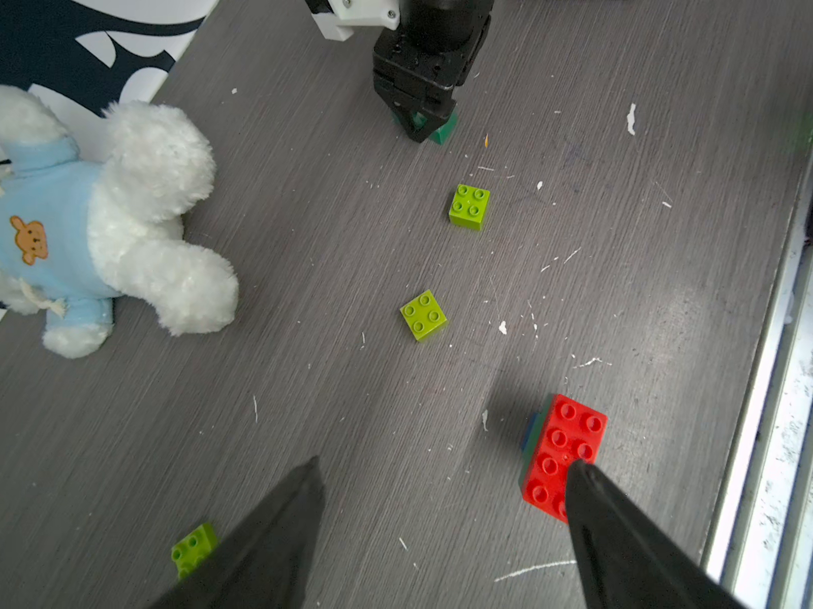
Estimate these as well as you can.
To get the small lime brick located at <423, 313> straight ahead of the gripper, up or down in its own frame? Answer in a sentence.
To aim directly at the small lime brick located at <423, 313>, the end effector must shift, in its own frame, down.
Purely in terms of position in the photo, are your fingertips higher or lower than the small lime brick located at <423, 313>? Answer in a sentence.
In the photo, the fingertips appear lower than the small lime brick located at <423, 313>.
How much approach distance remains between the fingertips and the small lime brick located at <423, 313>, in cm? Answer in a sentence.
To be level with the small lime brick located at <423, 313>, the gripper must still advance 19.8 cm.
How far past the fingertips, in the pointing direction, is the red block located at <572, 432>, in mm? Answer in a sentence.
The fingertips would draw level with the red block located at <572, 432> after a forward move of 87 mm.
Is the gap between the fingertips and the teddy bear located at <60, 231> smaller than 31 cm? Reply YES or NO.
NO
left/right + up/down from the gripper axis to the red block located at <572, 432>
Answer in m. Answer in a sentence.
The alignment correction needed for the red block located at <572, 432> in the tool frame is 0.082 m to the right and 0.077 m down.
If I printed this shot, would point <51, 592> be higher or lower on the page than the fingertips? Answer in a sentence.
Point <51, 592> is lower in the shot.
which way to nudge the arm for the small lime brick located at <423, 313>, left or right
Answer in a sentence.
The small lime brick located at <423, 313> lies to the gripper's left.
